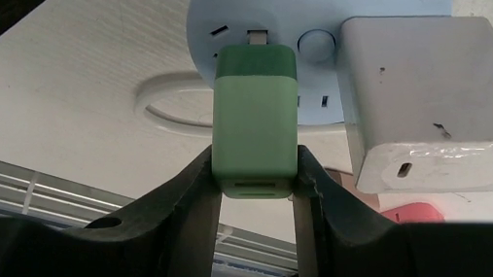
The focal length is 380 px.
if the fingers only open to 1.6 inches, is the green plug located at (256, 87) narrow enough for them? yes
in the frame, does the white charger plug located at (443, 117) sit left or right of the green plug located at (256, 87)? right
